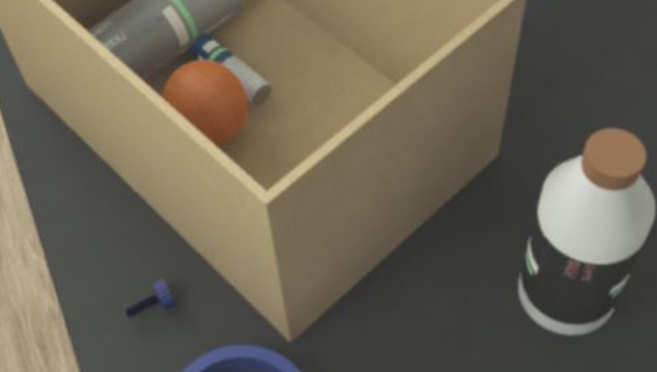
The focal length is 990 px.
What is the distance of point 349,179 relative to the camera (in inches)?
21.48

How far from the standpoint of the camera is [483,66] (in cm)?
58.4

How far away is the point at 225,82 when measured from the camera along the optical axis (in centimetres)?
67.4

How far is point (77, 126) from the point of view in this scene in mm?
712

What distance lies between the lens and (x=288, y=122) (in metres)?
0.723

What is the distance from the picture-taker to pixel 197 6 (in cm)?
72.8

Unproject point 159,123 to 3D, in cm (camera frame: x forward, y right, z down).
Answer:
(54.4, -9.3, -3.4)

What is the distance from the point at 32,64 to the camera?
0.697 metres

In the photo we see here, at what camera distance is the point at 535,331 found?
63.3 cm

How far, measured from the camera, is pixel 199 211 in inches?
23.63
